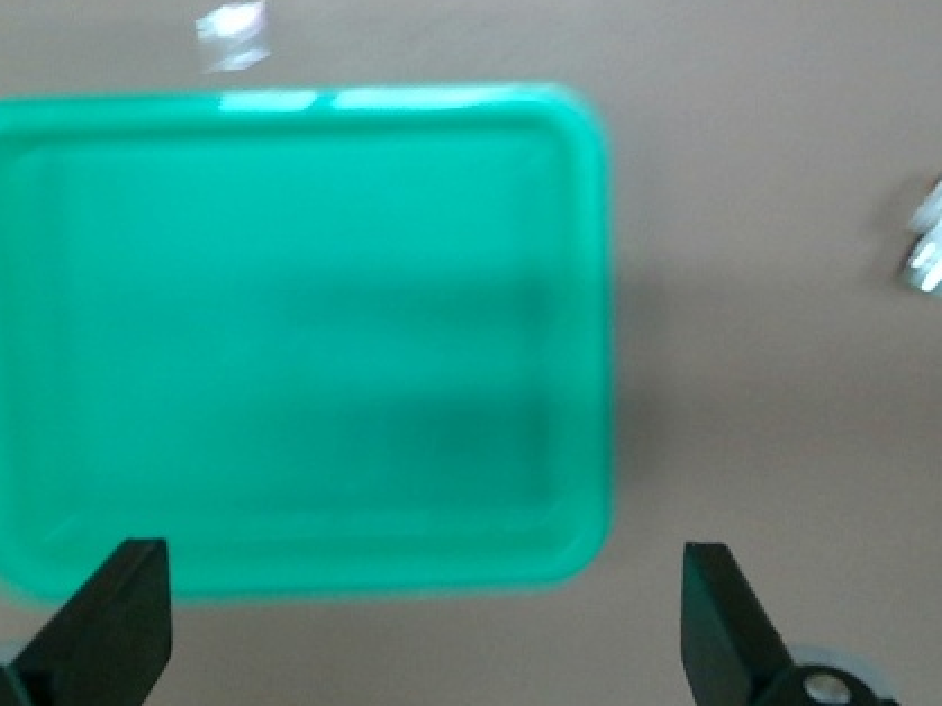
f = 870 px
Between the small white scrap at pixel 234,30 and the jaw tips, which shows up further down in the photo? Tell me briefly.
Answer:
The jaw tips are further down in the photo.
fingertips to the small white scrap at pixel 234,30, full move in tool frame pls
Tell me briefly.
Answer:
Head 4.7 inches left, 5.6 inches up and 11.8 inches forward.
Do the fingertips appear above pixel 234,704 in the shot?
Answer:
Yes.
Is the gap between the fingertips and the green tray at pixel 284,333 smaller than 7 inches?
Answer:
no
